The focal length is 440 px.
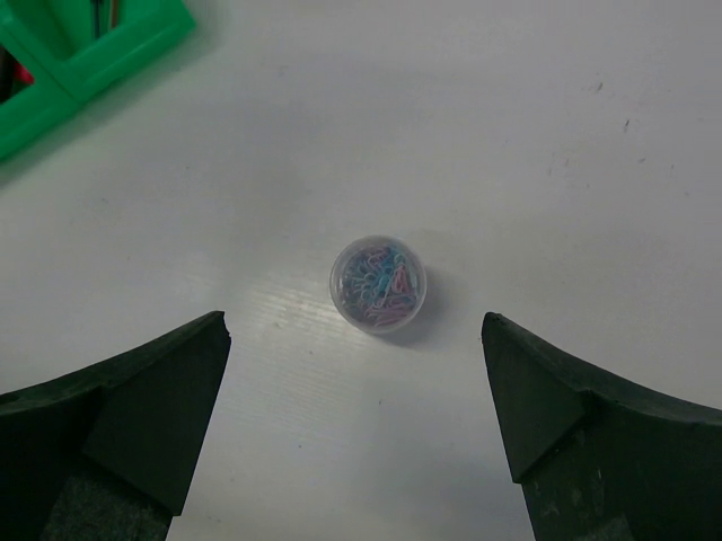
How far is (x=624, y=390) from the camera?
83 millimetres

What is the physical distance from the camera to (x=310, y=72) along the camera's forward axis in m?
0.371

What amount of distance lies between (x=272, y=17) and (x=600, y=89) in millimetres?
282

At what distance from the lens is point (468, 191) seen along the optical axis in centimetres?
32.6

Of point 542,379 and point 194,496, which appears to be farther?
point 194,496

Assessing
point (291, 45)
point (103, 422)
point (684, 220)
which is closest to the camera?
point (103, 422)

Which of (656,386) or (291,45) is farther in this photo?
(291,45)

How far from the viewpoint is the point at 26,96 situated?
1.163 feet

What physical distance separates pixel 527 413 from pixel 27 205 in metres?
0.445

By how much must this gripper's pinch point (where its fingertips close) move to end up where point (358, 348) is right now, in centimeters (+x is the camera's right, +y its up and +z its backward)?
(-0.3, -3.8, -16.2)

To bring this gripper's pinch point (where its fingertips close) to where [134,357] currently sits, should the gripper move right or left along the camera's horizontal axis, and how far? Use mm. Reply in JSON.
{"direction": "left", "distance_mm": 48}

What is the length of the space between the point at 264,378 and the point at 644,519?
280 mm

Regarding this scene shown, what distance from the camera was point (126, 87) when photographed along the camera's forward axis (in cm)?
39.7

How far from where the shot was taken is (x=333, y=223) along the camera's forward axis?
336 millimetres

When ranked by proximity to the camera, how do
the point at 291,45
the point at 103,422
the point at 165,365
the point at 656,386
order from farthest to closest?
the point at 291,45 > the point at 656,386 > the point at 165,365 > the point at 103,422

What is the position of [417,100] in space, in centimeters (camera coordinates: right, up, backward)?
(3.7, 13.2, -34.9)

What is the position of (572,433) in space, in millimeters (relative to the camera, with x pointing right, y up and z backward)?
(38, -31, -83)

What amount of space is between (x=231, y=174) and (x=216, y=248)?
0.063m

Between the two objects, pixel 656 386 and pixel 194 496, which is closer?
pixel 656 386

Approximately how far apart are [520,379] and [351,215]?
0.240 meters

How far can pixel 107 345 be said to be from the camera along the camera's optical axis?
1.116ft

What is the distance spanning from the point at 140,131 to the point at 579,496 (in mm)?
418

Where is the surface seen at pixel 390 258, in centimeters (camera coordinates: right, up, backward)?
(1.2, 0.5, -27.5)

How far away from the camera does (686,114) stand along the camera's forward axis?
315 mm

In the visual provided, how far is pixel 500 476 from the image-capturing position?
10.98 inches

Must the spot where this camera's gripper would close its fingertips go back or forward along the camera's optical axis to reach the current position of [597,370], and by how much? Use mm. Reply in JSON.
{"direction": "back", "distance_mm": 56}

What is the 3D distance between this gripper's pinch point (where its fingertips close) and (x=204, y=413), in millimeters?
53
